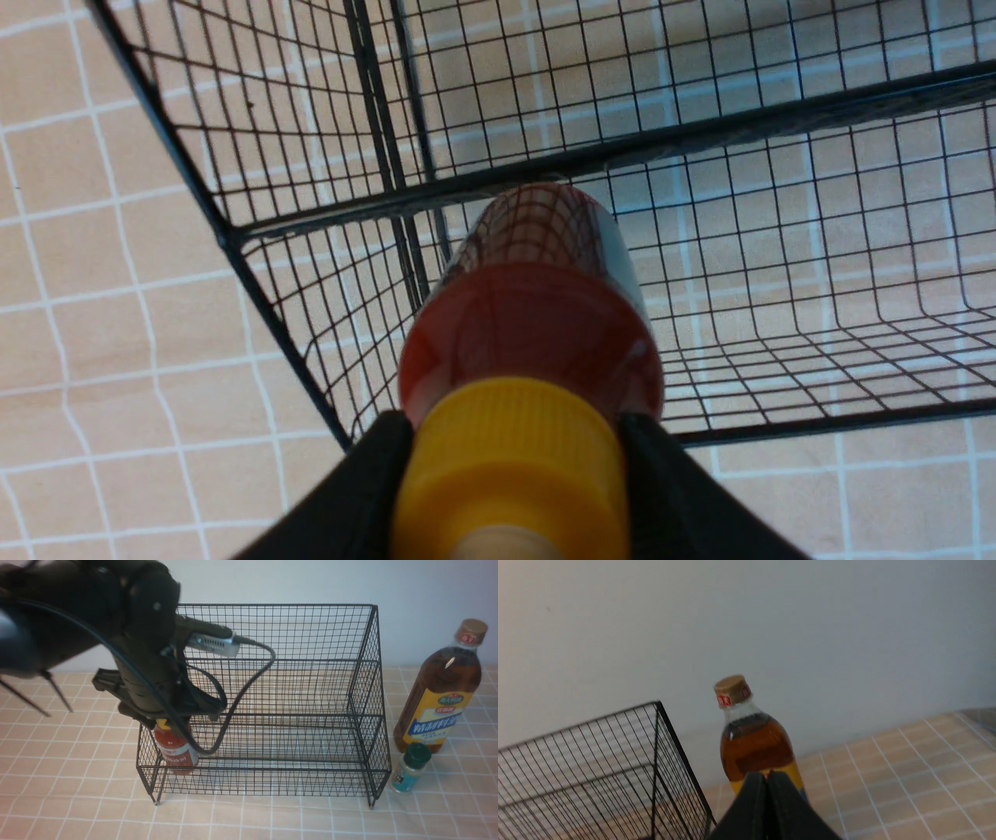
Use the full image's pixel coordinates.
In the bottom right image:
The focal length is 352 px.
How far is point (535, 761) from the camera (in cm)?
63.5
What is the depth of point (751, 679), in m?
0.59
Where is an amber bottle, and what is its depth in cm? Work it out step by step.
Pixel: (754, 743)
Endpoints: (719, 752), (786, 732)
Apparent size = sqrt((786 - 719)**2 + (752 - 732)**2) = 70 px
True size ~ 7.2 cm
Depth = focal length * true size / apparent size = 352 * 7.2 / 70 = 36.2 cm
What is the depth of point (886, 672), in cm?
59.9
